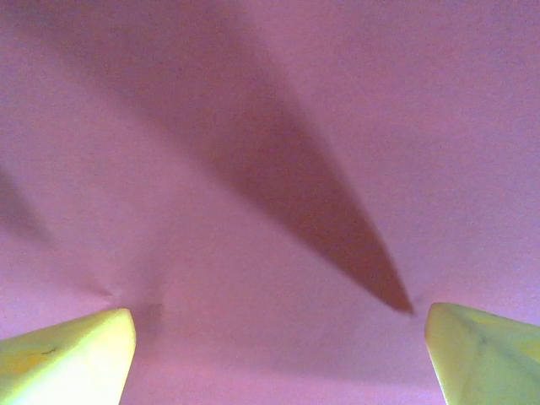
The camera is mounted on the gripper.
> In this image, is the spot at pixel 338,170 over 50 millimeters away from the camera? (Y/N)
Y
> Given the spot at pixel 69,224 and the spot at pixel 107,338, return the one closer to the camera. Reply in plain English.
Looking at the spot at pixel 69,224 and the spot at pixel 107,338, what sits nearer the lens is the spot at pixel 107,338.
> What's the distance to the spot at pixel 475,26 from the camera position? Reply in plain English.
The distance between the lens and the spot at pixel 475,26 is 84 millimeters.
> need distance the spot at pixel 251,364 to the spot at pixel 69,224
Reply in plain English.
Between the spot at pixel 251,364 and the spot at pixel 69,224, the distance is 73 millimeters.
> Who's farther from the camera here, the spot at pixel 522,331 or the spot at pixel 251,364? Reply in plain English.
Comparing the spot at pixel 522,331 with the spot at pixel 251,364, the object at greater depth is the spot at pixel 251,364.
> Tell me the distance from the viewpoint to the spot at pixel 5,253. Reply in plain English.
The depth of the spot at pixel 5,253 is 107 millimeters.
